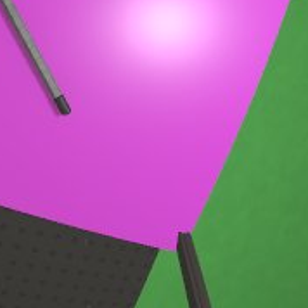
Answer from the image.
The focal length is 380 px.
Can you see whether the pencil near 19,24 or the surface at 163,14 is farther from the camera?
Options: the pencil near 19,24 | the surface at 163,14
the surface at 163,14
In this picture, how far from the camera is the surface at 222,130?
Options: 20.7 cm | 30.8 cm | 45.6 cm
30.8 cm
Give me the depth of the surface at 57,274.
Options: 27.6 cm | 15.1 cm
27.6 cm
